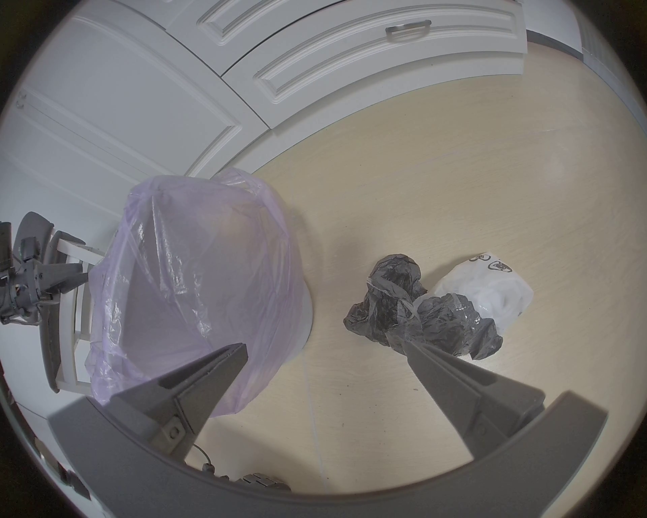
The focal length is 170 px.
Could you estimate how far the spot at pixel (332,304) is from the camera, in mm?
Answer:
About 260 mm
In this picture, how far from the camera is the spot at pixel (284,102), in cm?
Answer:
About 32.2 cm
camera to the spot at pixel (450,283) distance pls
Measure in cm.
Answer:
About 14.3 cm
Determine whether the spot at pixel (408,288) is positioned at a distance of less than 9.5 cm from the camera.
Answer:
No
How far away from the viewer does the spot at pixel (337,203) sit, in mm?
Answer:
About 310 mm
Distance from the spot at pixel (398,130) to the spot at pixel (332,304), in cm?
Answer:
About 36.5 cm
